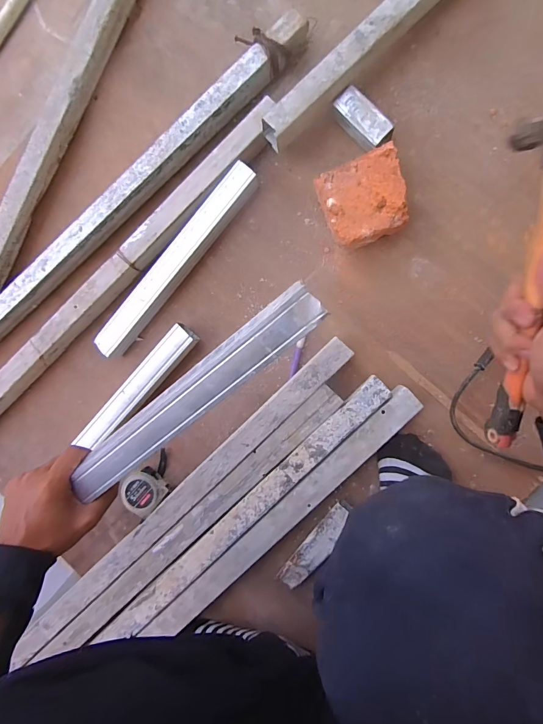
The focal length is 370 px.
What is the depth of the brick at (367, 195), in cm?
51.4
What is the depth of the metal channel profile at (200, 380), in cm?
34.6
